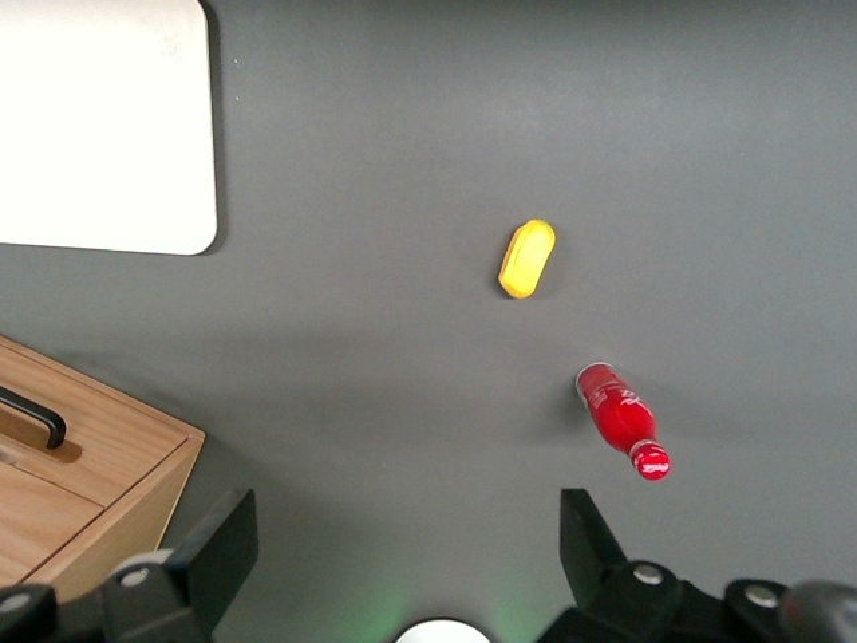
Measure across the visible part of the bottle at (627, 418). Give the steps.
True span ≈ 4.9 cm
Edge pixels: (605, 439), (644, 404)
Span in pixels = √((644 - 605)² + (439 - 404)²) = 52 px
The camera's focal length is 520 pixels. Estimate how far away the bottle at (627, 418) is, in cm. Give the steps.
Distance from the camera = focal length · true span / span in pixels = 520 · 4.9 / 52 = 49.0 cm
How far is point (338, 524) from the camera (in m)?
0.655
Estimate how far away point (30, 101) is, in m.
0.534
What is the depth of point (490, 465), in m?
0.629
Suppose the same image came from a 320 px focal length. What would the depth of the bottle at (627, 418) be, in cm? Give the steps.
Distance from the camera = focal length · true span / span in pixels = 320 · 4.9 / 52 = 30.2 cm
